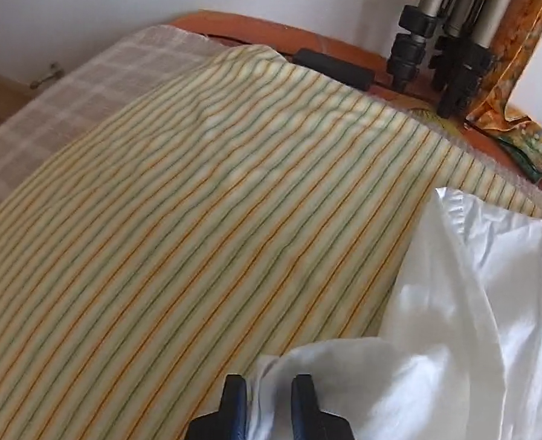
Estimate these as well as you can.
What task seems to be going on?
Handling or folding a garment
Checking: how far is the point at 100,241 from my camera right now? Roughly is fine.
18 cm.
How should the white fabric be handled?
Grip it gently by an edge and lift slowly so it doesn't crease or snag.
camera distance: the point at 407,177 less than the white shirt at 518,372? Reply YES or NO.
NO.
how far the white shirt at 518,372 from the point at 417,376
Roughly is fine.
7 cm.
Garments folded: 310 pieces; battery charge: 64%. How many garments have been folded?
310 pieces have been folded.
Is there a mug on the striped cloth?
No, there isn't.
